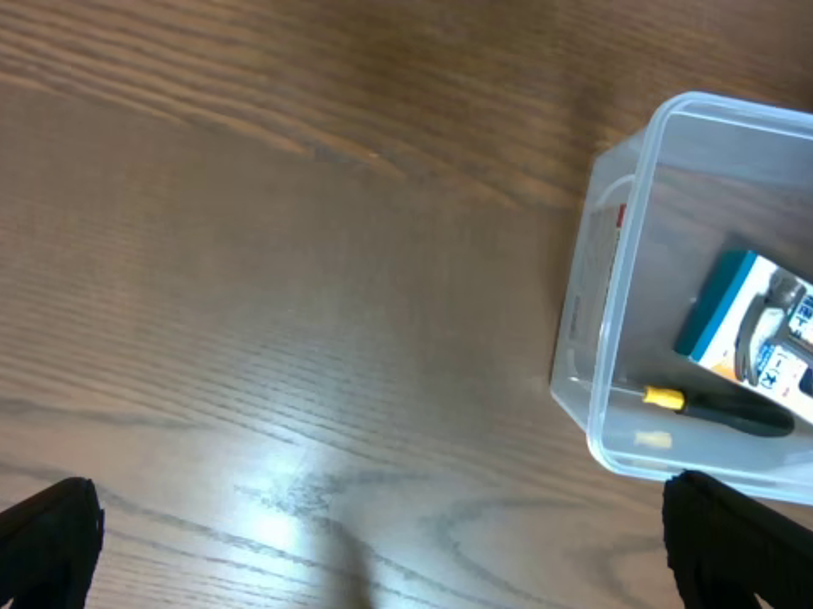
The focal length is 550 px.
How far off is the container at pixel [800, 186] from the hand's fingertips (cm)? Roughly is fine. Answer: roughly 39 cm
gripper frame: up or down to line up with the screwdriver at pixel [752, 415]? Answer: down
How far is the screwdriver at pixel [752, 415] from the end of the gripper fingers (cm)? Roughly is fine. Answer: roughly 36 cm
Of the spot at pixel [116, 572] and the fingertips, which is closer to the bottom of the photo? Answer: the spot at pixel [116, 572]
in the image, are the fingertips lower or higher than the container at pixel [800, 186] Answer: lower
